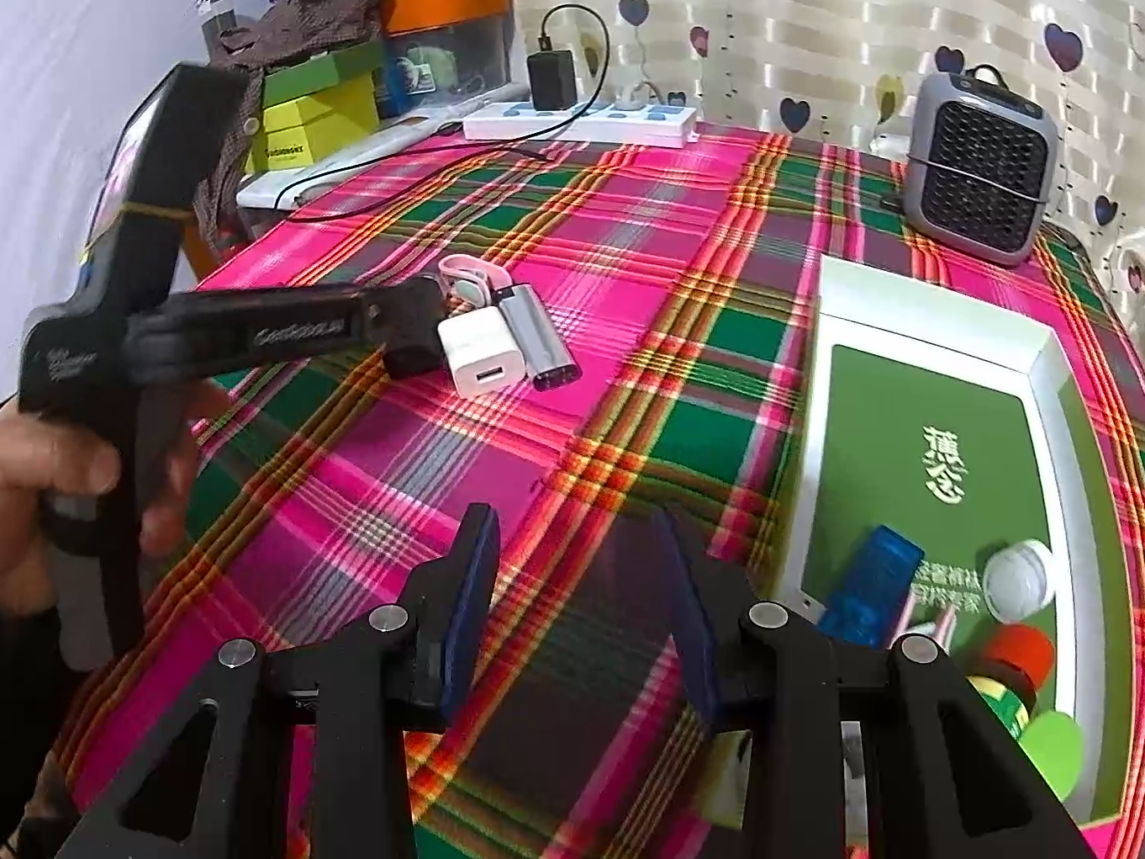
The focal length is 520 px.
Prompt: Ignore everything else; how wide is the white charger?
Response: 32 mm

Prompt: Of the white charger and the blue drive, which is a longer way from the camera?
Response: The white charger

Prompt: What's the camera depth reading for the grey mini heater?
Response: 244 mm

